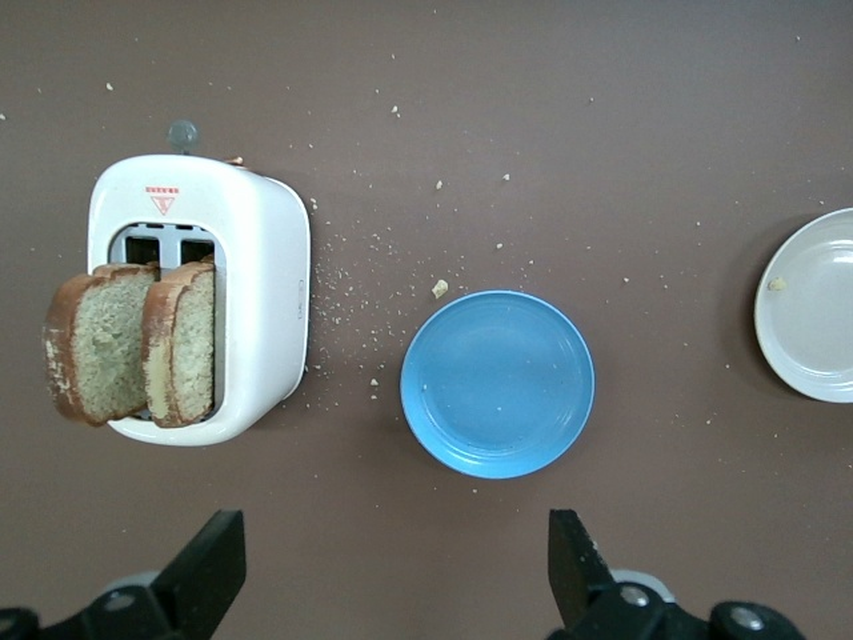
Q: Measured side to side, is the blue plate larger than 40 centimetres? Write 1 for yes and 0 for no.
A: 0
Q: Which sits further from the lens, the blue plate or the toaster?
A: the blue plate
